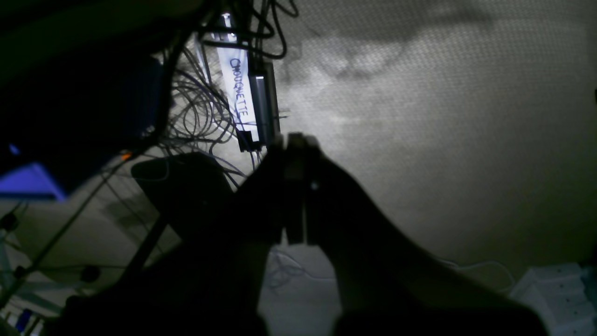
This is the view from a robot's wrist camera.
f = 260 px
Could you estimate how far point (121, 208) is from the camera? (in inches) approximately 37.5 inches
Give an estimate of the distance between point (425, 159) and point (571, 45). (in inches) approximately 16.3 inches
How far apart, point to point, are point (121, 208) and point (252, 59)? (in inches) approximately 30.6 inches
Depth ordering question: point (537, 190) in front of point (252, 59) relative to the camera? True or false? false
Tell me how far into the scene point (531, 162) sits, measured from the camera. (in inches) approximately 30.7 inches
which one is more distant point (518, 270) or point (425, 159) point (518, 270)
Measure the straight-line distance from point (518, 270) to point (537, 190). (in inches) approximately 19.9 inches
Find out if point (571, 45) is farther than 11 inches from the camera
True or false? true
